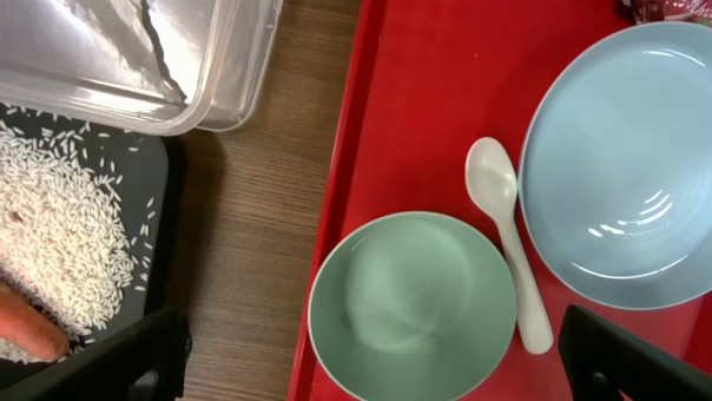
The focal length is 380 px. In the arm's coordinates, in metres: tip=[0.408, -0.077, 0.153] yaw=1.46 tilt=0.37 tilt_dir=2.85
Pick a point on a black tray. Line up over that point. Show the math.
Black tray: pixel (150, 166)
Where the gripper would land: (361, 230)
Gap right in the picture ≈ -0.132 m
Gap up in the picture ≈ 0.032 m
Picture right, in the arm's axes = (cos(yaw), sin(yaw)) = (cos(1.46), sin(1.46)) = (0.111, 0.994)
Picture up, in the arm's axes = (-sin(yaw), cos(yaw)) = (-0.994, 0.111)
Move = gap right × picture right + gap up × picture up = -0.132 × (0.111, 0.994) + 0.032 × (-0.994, 0.111) = (-0.046, -0.128) m
New position = tip + move = (0.408, -0.077) + (-0.046, -0.128) = (0.362, -0.205) m
Distance to move = √((-0.046)² + (-0.128)²) = 0.136 m
Lined up before moving (within 0.02 m)? 0.136 ≥ 0.02, so no
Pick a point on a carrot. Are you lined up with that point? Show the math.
Carrot: pixel (30, 330)
Where the gripper would land: (361, 230)
Gap right in the picture ≈ -0.201 m
Gap up in the picture ≈ -0.068 m
Picture right, in the arm's axes = (cos(yaw), sin(yaw)) = (cos(1.46), sin(1.46)) = (0.111, 0.994)
Picture up, in the arm's axes = (-sin(yaw), cos(yaw)) = (-0.994, 0.111)
Move = gap right × picture right + gap up × picture up = -0.201 × (0.111, 0.994) + (-0.068) × (-0.994, 0.111) = (0.045, -0.207) m
New position = tip + move = (0.408, -0.077) + (0.045, -0.207) = (0.453, -0.284) m
Distance to move = √(0.045² + (-0.207)²) = 0.212 m
Lined up (within 0.02 m)? 0.212 ≥ 0.02, so no
